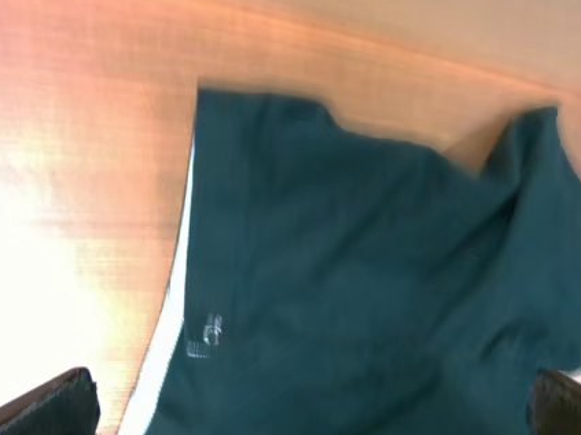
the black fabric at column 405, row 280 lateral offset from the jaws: 80 millimeters right.
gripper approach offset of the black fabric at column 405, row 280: 273 millimeters.
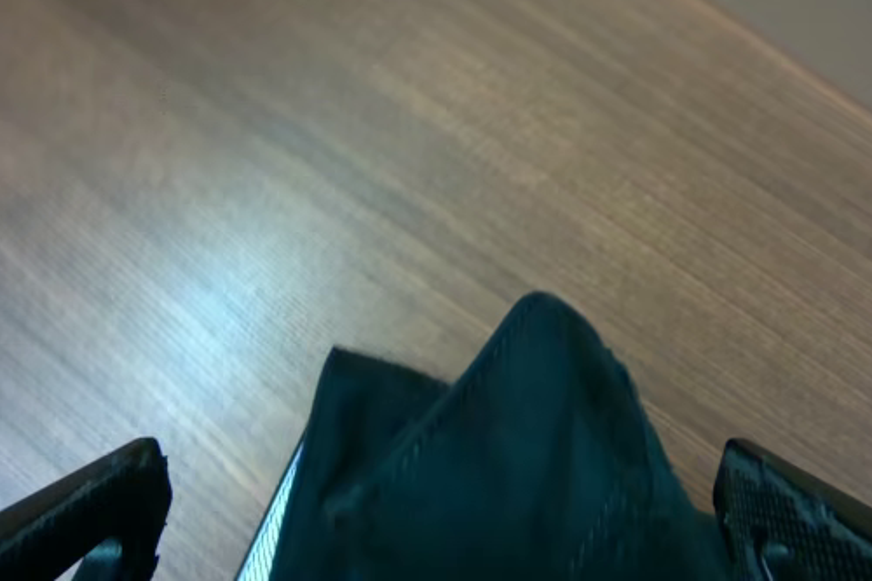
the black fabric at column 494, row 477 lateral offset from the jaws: 18 millimeters right.
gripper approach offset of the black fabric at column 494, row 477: 79 millimeters.
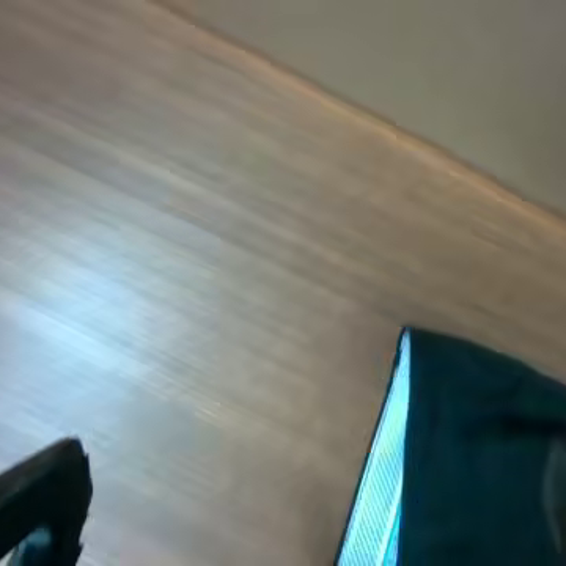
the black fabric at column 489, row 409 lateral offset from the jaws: 82 millimeters right.
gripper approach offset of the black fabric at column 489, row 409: 126 millimeters.
